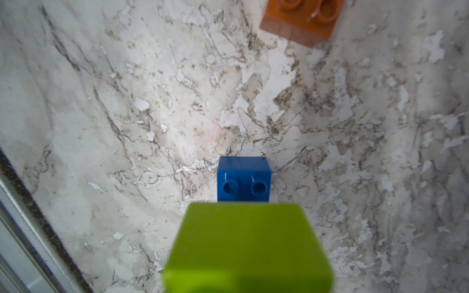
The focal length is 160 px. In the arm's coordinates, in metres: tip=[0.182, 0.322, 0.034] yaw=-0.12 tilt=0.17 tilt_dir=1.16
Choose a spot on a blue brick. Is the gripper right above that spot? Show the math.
Blue brick: at (243, 173)
Spot straight below the gripper: (234, 205)
Offset right in the picture ≈ 0.004 m
Offset up in the picture ≈ 0.035 m
Picture right, in the arm's axes = (cos(yaw), sin(yaw)) = (cos(-0.12), sin(-0.12)) = (0.993, -0.120)
Picture up, in the arm's axes = (-sin(yaw), cos(yaw)) = (0.120, 0.993)
Move = offset right × picture right + offset up × picture up = 0.004 × (0.993, -0.120) + 0.035 × (0.120, 0.993) = (0.008, 0.034) m
Goal = tip + move = (0.182, 0.322) + (0.008, 0.034) = (0.190, 0.356) m
Distance to move = √(0.008² + 0.034²) = 0.035 m
Lined up (within 0.02 m)? 0.035 ≥ 0.02, so no
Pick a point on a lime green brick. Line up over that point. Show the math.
Lime green brick: at (225, 232)
Spot straight below the gripper: (234, 205)
Offset right in the picture ≈ -0.005 m
Offset up in the picture ≈ 0.037 m (measured in the arm's xy plane; from this camera angle, the point appears below the landing spot)
Picture right, in the arm's axes = (cos(yaw), sin(yaw)) = (cos(-0.12), sin(-0.12)) = (0.993, -0.120)
Picture up, in the arm's axes = (-sin(yaw), cos(yaw)) = (0.120, 0.993)
Move = offset right × picture right + offset up × picture up = -0.005 × (0.993, -0.120) + 0.037 × (0.120, 0.993) = (-0.001, 0.037) m
Goal = tip + move = (0.182, 0.322) + (-0.001, 0.037) = (0.181, 0.359) m
Distance to move = √((-0.001)² + 0.037²) = 0.037 m
Lined up already (within 0.02 m)? 0.037 ≥ 0.02, so no
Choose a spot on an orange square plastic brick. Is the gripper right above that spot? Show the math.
Orange square plastic brick: at (302, 20)
Spot straight below the gripper: (234, 205)
Offset right in the picture ≈ 0.028 m
Offset up in the picture ≈ 0.104 m
Picture right, in the arm's axes = (cos(yaw), sin(yaw)) = (cos(-0.12), sin(-0.12)) = (0.993, -0.120)
Picture up, in the arm's axes = (-sin(yaw), cos(yaw)) = (0.120, 0.993)
Move = offset right × picture right + offset up × picture up = 0.028 × (0.993, -0.120) + 0.104 × (0.120, 0.993) = (0.040, 0.100) m
Goal = tip + move = (0.182, 0.322) + (0.040, 0.100) = (0.222, 0.422) m
Distance to move = √(0.040² + 0.100²) = 0.108 m
Lined up (within 0.02 m)? 0.108 ≥ 0.02, so no
